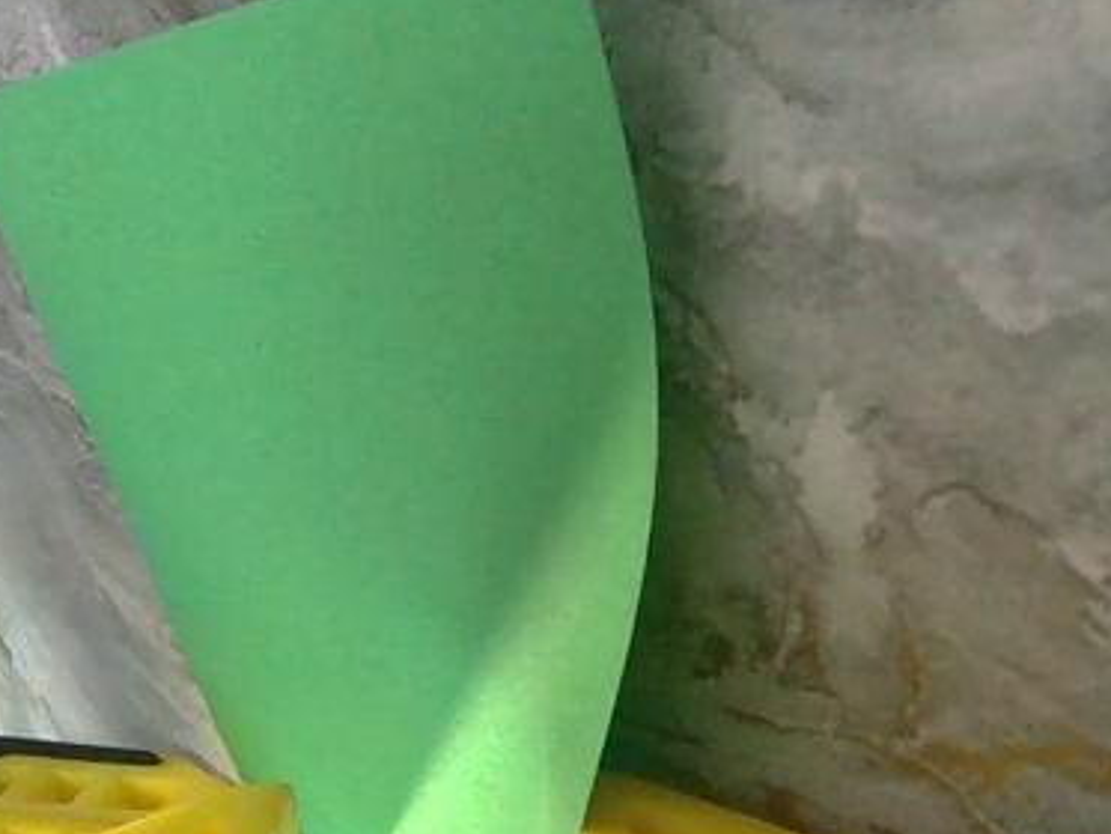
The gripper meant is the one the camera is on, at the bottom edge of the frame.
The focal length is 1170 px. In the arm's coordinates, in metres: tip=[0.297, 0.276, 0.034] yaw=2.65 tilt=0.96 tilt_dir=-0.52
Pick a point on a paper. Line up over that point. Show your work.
Paper: at (349, 358)
Going straight down, the gripper lands at: (468, 808)
Offset right in the image: about -0.007 m
Offset up in the image: about 0.038 m
Image right, in the arm's axes = (cos(yaw), sin(yaw)) = (cos(2.65), sin(2.65)) = (-0.882, 0.472)
Image up, in the arm's axes = (-sin(yaw), cos(yaw)) = (-0.472, -0.882)
Move = offset right * image right + offset up * image up = -0.007 * (-0.882, 0.472) + 0.038 * (-0.472, -0.882) = (-0.012, -0.037) m
Goal = tip + move = (0.297, 0.276) + (-0.012, -0.037) = (0.285, 0.239) m
Distance to move = sqrt((-0.012)^2 + (-0.037)^2) = 0.039 m
Lined up already (within 0.02 m)? 0.039 >= 0.02, so no
